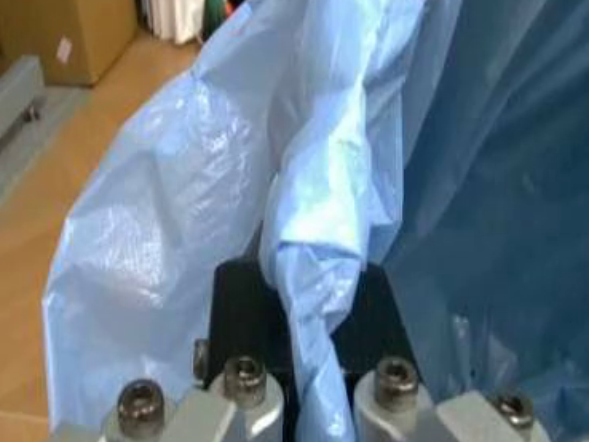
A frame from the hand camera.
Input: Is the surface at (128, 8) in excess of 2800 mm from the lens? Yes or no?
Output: no
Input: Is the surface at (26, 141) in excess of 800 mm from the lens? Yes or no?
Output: yes
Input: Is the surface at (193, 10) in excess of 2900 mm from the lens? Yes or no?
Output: no
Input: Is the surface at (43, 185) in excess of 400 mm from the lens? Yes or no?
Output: yes
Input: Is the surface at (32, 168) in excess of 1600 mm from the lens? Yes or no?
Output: no
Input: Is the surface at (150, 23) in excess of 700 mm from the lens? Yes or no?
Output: yes
